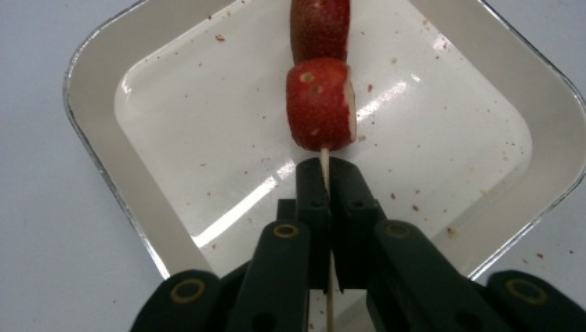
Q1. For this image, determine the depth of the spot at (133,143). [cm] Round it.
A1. Approx. 12 cm

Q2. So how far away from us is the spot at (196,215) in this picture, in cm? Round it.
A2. Approx. 11 cm

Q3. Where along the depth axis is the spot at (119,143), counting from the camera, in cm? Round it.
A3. Approx. 12 cm

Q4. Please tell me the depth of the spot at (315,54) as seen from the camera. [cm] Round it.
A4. Approx. 9 cm

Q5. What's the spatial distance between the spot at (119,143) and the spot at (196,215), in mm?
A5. Approx. 42 mm

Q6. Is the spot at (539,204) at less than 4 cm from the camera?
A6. No

